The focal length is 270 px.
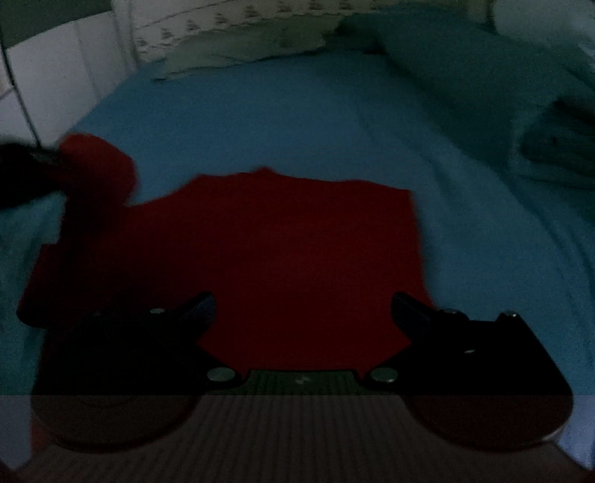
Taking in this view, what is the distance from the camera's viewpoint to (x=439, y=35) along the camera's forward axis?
51.0 cm

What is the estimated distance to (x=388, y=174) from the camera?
414 mm

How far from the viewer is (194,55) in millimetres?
901

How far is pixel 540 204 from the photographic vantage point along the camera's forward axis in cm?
35.0

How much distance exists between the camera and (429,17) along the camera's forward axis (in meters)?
0.571

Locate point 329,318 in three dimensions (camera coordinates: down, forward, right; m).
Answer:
(0.078, 0.275, 0.024)

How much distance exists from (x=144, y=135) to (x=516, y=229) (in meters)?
0.772

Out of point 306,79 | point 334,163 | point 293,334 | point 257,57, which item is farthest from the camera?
point 257,57

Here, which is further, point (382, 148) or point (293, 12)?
point (293, 12)

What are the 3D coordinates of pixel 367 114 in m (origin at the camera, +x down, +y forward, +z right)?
(-0.265, 0.543, 0.131)

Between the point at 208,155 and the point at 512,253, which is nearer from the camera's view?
the point at 512,253

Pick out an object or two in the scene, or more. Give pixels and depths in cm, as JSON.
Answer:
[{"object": "blue bedsheet", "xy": [298, 123], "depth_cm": 53.1}, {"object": "small red garment", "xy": [282, 256], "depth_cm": 32.4}]

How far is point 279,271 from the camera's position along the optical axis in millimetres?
311

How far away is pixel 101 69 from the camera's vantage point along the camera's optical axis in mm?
1017

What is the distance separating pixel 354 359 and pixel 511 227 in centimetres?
30.8

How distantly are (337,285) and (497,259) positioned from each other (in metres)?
0.220

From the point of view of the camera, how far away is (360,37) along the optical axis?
91.1 centimetres

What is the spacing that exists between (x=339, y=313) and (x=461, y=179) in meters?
0.309
